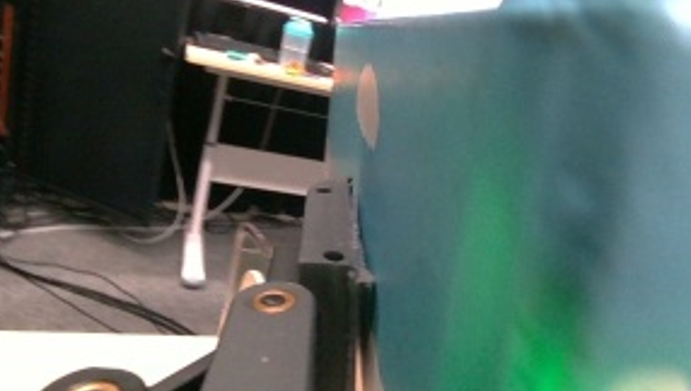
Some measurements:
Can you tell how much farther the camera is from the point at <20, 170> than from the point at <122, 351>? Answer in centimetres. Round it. Roughly 147 cm.
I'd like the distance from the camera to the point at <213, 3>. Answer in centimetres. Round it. Roughly 178 cm.
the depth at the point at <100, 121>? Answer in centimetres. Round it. Roughly 174 cm.
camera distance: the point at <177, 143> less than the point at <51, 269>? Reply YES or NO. NO.
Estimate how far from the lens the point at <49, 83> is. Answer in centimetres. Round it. Roughly 176 cm.
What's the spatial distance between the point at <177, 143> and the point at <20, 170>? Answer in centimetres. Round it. Roughly 55 cm.
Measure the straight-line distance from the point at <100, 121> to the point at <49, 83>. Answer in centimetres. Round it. Roughly 23 cm.
